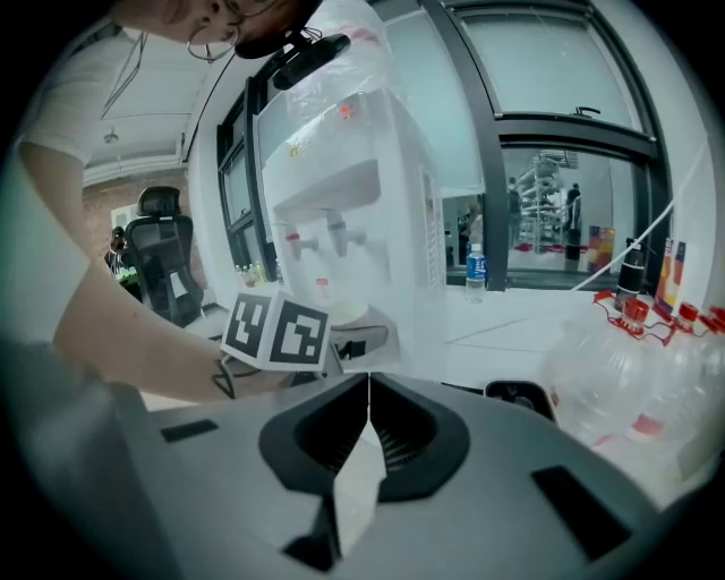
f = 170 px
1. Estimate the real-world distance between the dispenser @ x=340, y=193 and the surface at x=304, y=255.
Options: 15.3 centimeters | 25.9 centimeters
15.3 centimeters
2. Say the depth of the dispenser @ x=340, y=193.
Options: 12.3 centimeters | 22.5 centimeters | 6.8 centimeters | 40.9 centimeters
22.5 centimeters
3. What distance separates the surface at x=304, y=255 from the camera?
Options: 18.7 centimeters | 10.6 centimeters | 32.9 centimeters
32.9 centimeters
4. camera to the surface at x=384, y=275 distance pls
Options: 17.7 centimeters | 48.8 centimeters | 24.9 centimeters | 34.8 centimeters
24.9 centimeters
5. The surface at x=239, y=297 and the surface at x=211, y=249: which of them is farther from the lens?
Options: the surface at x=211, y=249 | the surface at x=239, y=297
the surface at x=211, y=249
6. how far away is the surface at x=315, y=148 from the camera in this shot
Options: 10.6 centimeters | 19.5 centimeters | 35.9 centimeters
19.5 centimeters
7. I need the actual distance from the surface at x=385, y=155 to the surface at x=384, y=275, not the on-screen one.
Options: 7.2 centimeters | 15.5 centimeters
15.5 centimeters
